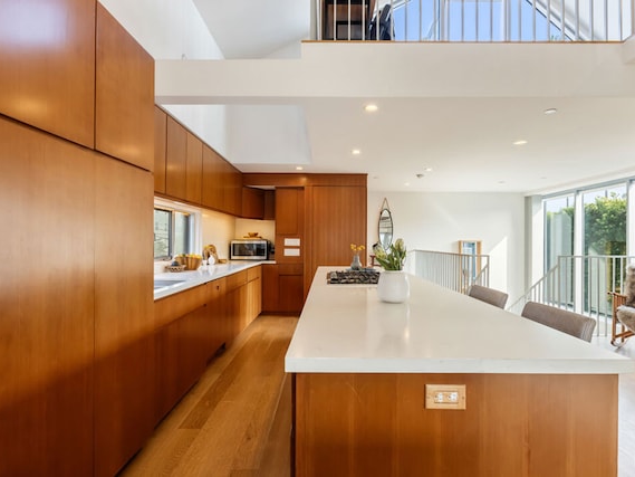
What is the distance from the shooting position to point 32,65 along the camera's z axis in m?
1.15

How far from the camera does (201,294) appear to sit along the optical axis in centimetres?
276

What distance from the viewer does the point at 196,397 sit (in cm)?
253

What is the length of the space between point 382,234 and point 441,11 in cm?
502

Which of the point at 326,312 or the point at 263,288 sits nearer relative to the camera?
the point at 326,312

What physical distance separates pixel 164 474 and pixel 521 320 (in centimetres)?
194

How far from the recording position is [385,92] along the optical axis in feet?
7.13

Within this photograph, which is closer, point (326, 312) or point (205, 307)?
point (326, 312)

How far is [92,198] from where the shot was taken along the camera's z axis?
4.78 feet

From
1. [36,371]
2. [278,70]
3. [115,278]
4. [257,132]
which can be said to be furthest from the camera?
[257,132]

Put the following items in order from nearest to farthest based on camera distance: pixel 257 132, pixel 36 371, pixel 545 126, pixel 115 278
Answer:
pixel 36 371, pixel 115 278, pixel 545 126, pixel 257 132

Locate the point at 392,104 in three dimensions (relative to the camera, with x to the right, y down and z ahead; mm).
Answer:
(555, -986, 2313)

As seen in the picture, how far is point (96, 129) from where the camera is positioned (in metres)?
1.46

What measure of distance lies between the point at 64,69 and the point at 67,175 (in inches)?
16.1

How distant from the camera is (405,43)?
212 cm

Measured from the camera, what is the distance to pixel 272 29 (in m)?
4.16

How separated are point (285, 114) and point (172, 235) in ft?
7.35

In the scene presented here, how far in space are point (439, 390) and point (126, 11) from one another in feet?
8.87

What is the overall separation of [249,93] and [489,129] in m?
2.12

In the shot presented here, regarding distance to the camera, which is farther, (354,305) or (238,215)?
(238,215)

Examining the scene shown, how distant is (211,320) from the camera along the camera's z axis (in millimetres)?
3009

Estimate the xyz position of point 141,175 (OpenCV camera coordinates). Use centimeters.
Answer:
(-98, -35, 183)

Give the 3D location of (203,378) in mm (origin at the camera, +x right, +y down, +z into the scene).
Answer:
(-1003, 1238, 2874)
